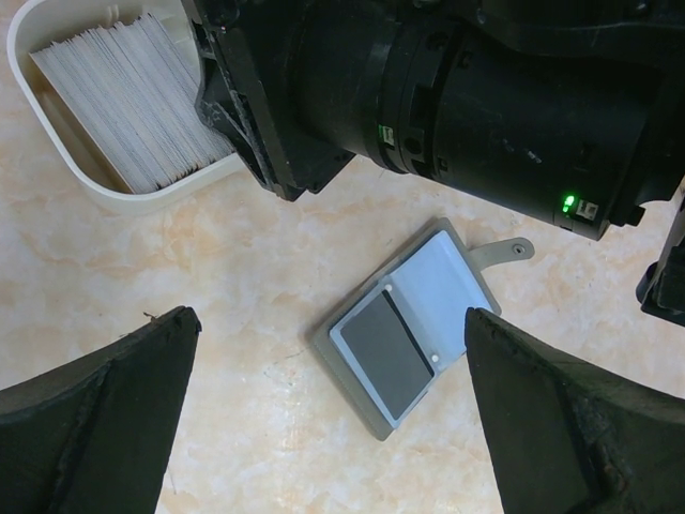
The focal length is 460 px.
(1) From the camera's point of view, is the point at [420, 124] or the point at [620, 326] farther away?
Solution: point at [620, 326]
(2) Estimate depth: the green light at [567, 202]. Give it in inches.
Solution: 4.5
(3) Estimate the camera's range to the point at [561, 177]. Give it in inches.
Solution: 4.4
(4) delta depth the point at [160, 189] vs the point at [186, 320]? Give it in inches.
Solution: 4.2
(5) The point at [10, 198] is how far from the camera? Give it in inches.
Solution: 10.1
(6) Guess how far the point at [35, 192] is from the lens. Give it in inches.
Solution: 10.3
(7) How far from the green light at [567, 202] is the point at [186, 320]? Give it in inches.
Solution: 4.3
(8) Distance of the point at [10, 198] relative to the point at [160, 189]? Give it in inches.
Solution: 3.7
